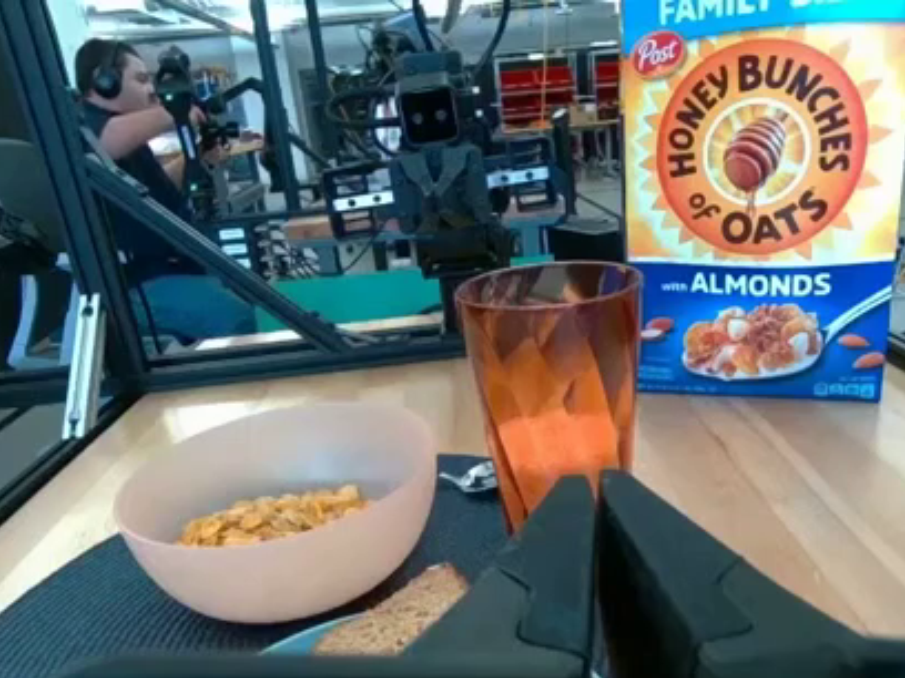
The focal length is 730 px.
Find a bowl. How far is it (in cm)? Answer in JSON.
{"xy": [311, 446], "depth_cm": 48.2}
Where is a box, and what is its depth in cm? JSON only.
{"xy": [768, 80], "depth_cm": 48.3}
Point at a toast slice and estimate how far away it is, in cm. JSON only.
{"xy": [380, 632], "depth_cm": 31.4}
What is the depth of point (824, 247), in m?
0.518
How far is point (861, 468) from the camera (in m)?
0.466
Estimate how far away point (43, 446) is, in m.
0.641
